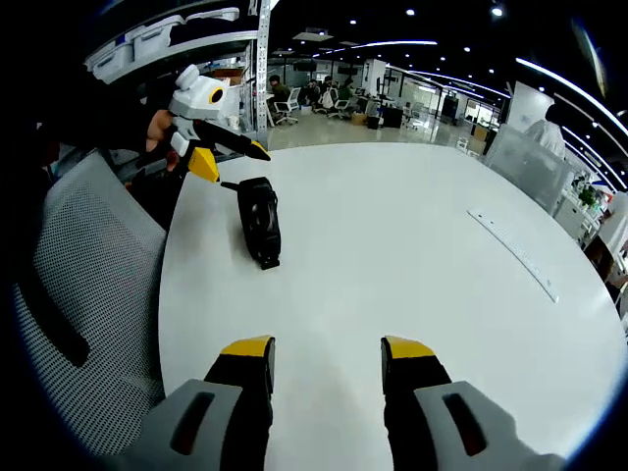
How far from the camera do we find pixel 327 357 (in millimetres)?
175

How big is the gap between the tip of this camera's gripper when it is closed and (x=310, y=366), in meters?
0.070

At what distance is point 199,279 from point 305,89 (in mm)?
5654

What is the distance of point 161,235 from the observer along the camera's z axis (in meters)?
0.281

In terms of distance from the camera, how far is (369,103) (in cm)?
392.0

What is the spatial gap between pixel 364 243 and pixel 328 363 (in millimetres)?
173

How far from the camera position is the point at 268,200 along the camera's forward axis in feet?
0.778

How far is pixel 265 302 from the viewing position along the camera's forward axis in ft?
0.707

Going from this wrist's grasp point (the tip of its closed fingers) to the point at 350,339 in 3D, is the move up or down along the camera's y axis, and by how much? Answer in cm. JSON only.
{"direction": "down", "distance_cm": 3.6}

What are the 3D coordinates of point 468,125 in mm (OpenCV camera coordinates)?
(4065, -3225, 4056)

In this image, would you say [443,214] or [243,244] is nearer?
[243,244]

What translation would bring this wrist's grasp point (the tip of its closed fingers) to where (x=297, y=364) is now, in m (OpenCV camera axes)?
(-0.027, 0.053, 0.043)

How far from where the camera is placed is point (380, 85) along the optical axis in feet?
14.006

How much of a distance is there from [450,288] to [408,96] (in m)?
6.232

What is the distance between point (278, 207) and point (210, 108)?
20.5 cm

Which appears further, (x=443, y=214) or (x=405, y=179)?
(x=405, y=179)

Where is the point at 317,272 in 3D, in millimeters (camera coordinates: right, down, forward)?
(-6, 38, 252)

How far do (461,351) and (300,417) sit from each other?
182 mm

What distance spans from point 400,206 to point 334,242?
0.172 m

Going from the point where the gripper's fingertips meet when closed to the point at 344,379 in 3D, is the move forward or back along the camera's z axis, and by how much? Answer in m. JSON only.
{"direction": "forward", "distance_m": 0.034}

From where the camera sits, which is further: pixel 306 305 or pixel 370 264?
pixel 370 264

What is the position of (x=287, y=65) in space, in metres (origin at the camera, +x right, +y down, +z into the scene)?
(-0.949, -4.699, 4.032)

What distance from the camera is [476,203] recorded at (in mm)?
426

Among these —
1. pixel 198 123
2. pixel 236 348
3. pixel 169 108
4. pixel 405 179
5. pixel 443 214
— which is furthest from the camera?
pixel 405 179

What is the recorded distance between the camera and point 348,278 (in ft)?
0.811

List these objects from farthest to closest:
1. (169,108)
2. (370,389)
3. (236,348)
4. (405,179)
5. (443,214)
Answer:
1. (405,179)
2. (443,214)
3. (169,108)
4. (370,389)
5. (236,348)

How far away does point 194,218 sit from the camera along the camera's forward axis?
0.321 m
